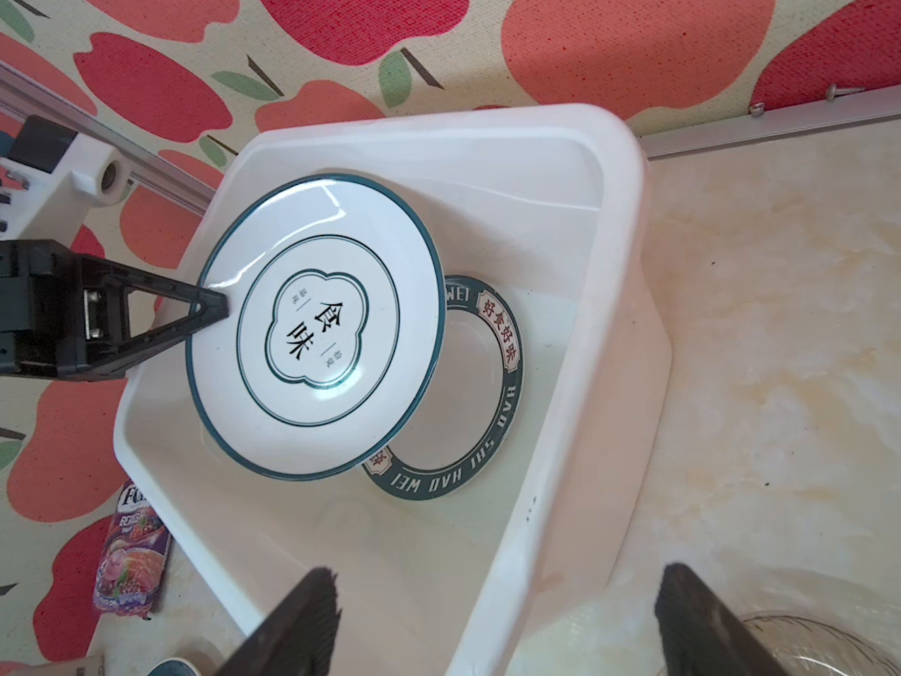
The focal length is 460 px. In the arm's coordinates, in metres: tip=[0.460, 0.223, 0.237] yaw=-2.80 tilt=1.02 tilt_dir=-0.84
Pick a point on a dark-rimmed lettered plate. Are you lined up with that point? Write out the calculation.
Dark-rimmed lettered plate: at (472, 421)
Where the gripper would land, going straight down: (688, 568)
Error right in the image ≈ -0.141 m
Error up in the image ≈ 0.098 m
Image right, in the arm's axes = (cos(yaw), sin(yaw)) = (cos(-2.80), sin(-2.80)) = (-0.942, -0.335)
Image up, in the arm's axes = (-sin(yaw), cos(yaw)) = (0.335, -0.942)
Move = error right × image right + error up × image up = -0.141 × (-0.942, -0.335) + 0.098 × (0.335, -0.942) = (0.166, -0.045) m
New position = tip + move = (0.460, 0.223) + (0.166, -0.045) = (0.626, 0.178) m
Distance to move = √(0.166² + (-0.045)²) = 0.172 m
Lined up (within 0.02 m)? 0.172 ≥ 0.02, so no
